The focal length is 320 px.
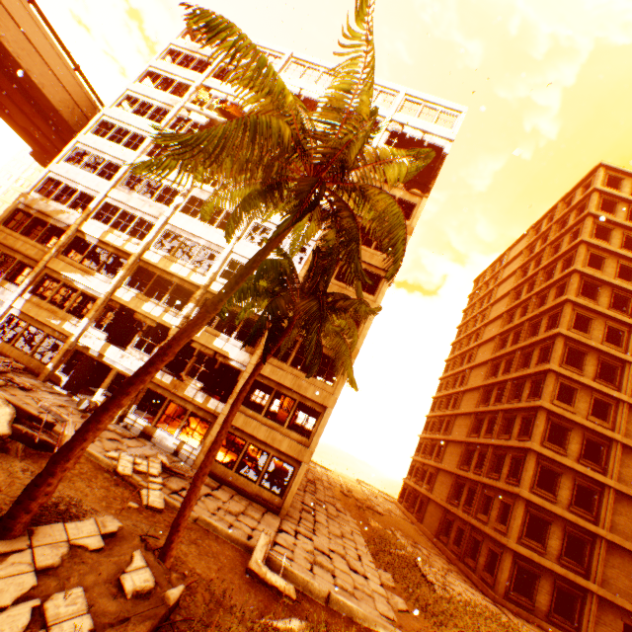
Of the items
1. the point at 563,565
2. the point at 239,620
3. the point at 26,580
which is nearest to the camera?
the point at 26,580

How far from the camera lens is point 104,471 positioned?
11062mm

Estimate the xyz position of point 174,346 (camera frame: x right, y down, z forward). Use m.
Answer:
(-3.17, 0.67, 7.08)

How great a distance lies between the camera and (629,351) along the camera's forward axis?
23.6 meters

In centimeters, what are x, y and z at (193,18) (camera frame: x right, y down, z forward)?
(-176, -427, 453)

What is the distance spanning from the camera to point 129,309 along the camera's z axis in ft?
69.6

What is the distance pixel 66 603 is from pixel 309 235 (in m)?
10.1

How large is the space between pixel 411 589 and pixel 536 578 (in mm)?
10591

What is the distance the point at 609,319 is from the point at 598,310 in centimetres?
124

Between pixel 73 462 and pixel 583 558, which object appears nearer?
pixel 73 462

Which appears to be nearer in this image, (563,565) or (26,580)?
(26,580)

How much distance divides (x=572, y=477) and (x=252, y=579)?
22523 mm

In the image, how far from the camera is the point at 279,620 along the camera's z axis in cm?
712

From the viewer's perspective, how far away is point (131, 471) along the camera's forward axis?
38.0ft

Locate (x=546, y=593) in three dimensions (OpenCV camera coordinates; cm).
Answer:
(1386, 1671, 1900)

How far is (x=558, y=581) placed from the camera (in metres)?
19.1

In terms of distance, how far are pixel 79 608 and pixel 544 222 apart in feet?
151

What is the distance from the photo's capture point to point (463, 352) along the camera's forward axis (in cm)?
4259

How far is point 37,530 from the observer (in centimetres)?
600

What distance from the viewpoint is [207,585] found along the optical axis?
7746mm

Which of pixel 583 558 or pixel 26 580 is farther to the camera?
pixel 583 558

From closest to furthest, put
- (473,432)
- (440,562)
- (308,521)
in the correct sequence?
(308,521), (440,562), (473,432)

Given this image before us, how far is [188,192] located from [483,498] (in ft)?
103
